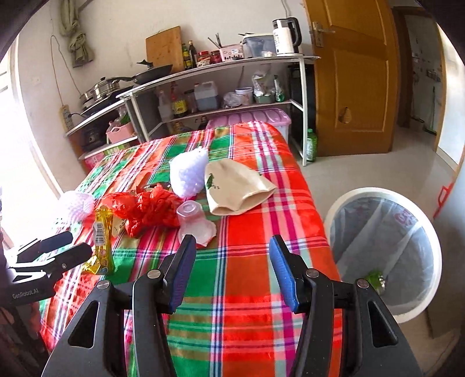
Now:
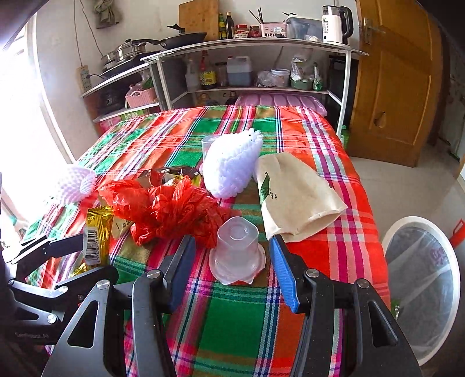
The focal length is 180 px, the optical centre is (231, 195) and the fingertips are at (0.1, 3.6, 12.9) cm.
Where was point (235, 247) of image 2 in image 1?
[187, 215]
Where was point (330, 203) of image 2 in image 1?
[261, 186]
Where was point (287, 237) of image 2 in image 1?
[228, 212]
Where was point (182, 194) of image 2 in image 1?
[156, 194]
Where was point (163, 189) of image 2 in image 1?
[144, 194]
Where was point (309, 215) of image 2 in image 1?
[243, 195]
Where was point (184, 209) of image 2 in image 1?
[158, 202]
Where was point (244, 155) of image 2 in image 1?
[195, 165]
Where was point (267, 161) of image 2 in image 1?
[212, 166]
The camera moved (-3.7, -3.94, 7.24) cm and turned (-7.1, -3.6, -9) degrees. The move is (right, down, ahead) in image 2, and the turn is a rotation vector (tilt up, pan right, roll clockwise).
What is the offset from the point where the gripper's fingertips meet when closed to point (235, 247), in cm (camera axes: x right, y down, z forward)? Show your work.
Same point in image 1: (187, 215)
Lens distortion: small
With the camera's turn undone = (187, 215) rotated by (7.1, 3.6, 9) degrees = (198, 186)
Shift in y = 186 - 247 = -61 px
Pixels from centre = 186 - 195 = -9 px
Depth = (focal length · move down - pixels from centre · move ahead) / shift = (180 · (-3.94) - (-9) · 7.24) / (-61) = (-709.2 - (-65.16)) / (-61) = -644.04 / (-61) = 10.6 cm
Right of the camera ≈ 0.3 cm
Down from the camera ≈ 3.2 cm
From the fingertips = (right, down, depth) - fingertips = (0.3, 3.2, 10.6) - (0.1, 3.6, 12.9) = (0.2, -0.4, -2.3) cm
If I closed now, would that point be between the fingertips? maybe
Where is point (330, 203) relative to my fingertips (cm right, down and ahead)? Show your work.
Same point in image 1: (261, 186)
Lens distortion: too large to triangulate
Depth by eye ≈ 14.6 cm
Right of the camera ≈ 9.1 cm
Down from the camera ≈ 0.7 cm
From the fingertips = (right, down, depth) - fingertips = (9.1, 0.7, 14.6) - (0.1, 3.6, 12.9) = (9.0, -2.9, 1.7) cm
If I closed now, would that point be between the fingertips? no
